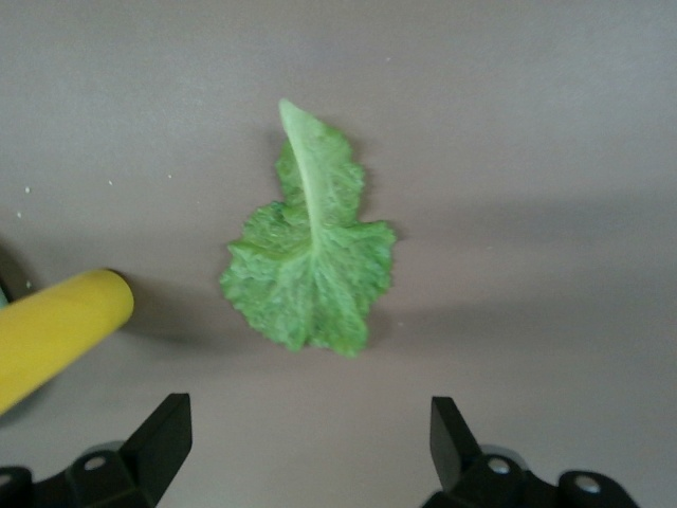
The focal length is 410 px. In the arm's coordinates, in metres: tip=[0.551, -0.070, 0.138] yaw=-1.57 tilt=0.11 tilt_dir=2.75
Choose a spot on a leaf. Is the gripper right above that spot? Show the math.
Leaf: at (304, 277)
Where the gripper would land: (331, 302)
Gap right in the picture ≈ -0.018 m
Gap up in the picture ≈ 0.019 m
Picture right, in the arm's axes = (cos(yaw), sin(yaw)) = (cos(-1.57), sin(-1.57)) = (0.001, -1.000)
Picture up, in the arm's axes = (-sin(yaw), cos(yaw)) = (1.000, 0.001)
Move = gap right · picture right + gap up · picture up = -0.018 · (0.001, -1.000) + 0.019 · (1.000, 0.001) = (0.019, 0.018) m
Target = tip + move = (0.551, -0.070) + (0.019, 0.018) = (0.570, -0.052) m
Length of the move = √(0.019² + 0.018²) = 0.026 m
Lined up (within 0.02 m)? 0.026 ≥ 0.02, so no
